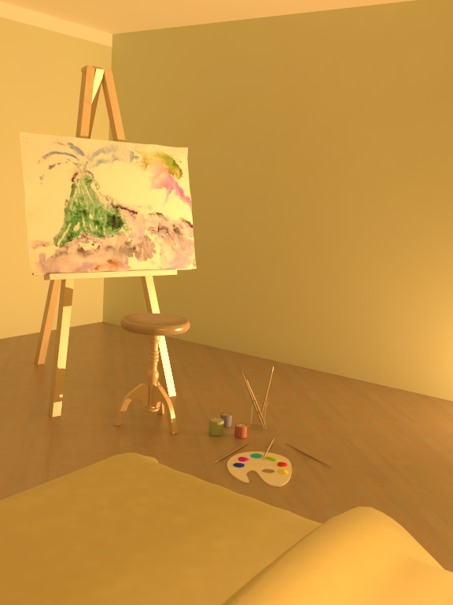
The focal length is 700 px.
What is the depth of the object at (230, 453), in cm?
327.3
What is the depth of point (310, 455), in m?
3.296
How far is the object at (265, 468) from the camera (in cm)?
312.1
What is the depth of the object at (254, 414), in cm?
363.6
